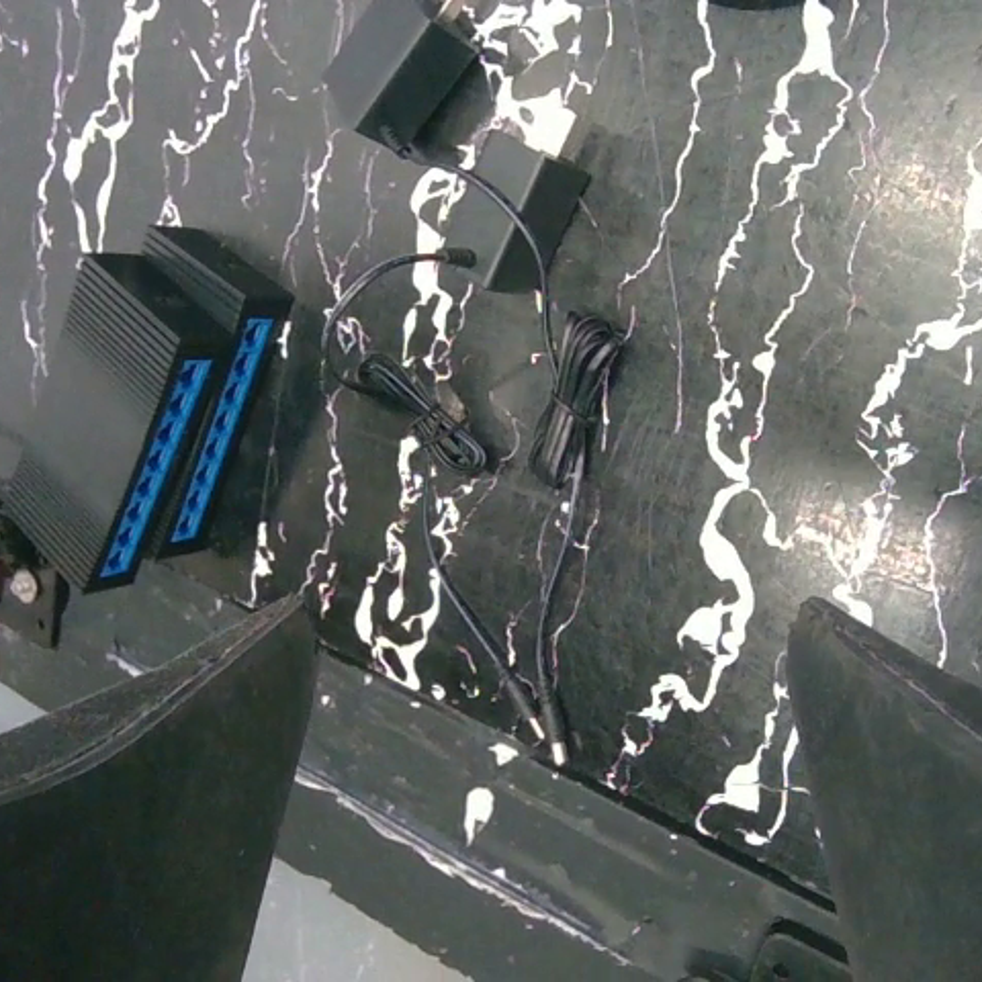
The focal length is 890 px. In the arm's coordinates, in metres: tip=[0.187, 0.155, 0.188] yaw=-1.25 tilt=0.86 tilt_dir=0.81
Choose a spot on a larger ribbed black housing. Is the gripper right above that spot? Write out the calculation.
Larger ribbed black housing: at (140, 348)
Spot straight below the gripper: (774, 485)
Gap right in the picture: about -0.244 m
Gap up in the picture: about 0.048 m
Picture right, in the arm's axes = (cos(yaw), sin(yaw)) = (cos(-1.25), sin(-1.25)) = (0.315, -0.949)
Picture up, in the arm's axes = (-sin(yaw), cos(yaw)) = (0.949, 0.315)
Move = gap right * picture right + gap up * picture up = -0.244 * (0.315, -0.949) + 0.048 * (0.949, 0.315) = (-0.031, 0.247) m
New position = tip + move = (0.187, 0.155) + (-0.031, 0.247) = (0.156, 0.402) m
Length of the move = sqrt((-0.031)^2 + 0.247^2) = 0.249 m
Lined up (within 0.02 m)? 0.249 >= 0.02, so no
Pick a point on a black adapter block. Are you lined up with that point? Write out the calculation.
Black adapter block: at (543, 183)
Spot straight below the gripper: (774, 485)
Gap right in the picture: about -0.073 m
Gap up in the picture: about 0.101 m
Picture right, in the arm's axes = (cos(yaw), sin(yaw)) = (cos(-1.25), sin(-1.25)) = (0.315, -0.949)
Picture up, in the arm's axes = (-sin(yaw), cos(yaw)) = (0.949, 0.315)
Move = gap right * picture right + gap up * picture up = -0.073 * (0.315, -0.949) + 0.101 * (0.949, 0.315) = (0.073, 0.101) m
New position = tip + move = (0.187, 0.155) + (0.073, 0.101) = (0.260, 0.256) m
Length of the move = sqrt(0.073^2 + 0.101^2) = 0.125 m
Lined up (within 0.02 m)? 0.125 >= 0.02, so no
